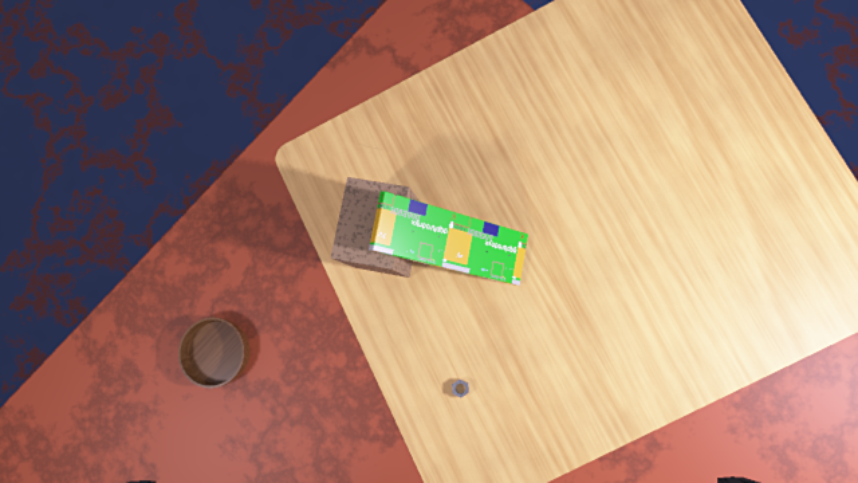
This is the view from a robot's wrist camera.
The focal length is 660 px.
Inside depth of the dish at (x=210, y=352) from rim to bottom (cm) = 1.3
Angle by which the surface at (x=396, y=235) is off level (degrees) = 41
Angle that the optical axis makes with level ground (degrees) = 79
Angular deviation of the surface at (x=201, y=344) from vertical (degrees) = 90
